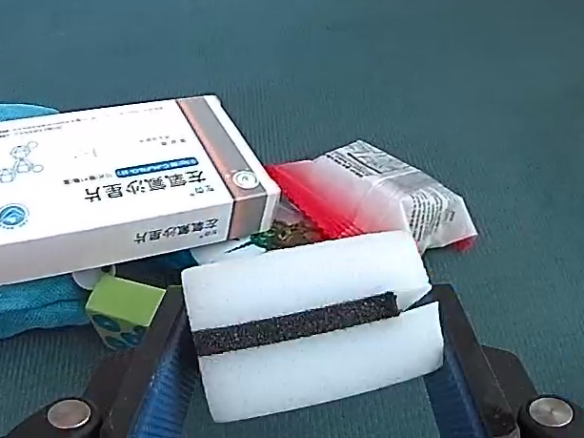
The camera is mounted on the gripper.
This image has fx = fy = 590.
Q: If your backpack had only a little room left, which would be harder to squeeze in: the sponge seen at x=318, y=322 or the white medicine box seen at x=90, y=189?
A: the white medicine box
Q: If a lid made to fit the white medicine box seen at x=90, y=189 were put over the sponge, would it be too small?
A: no
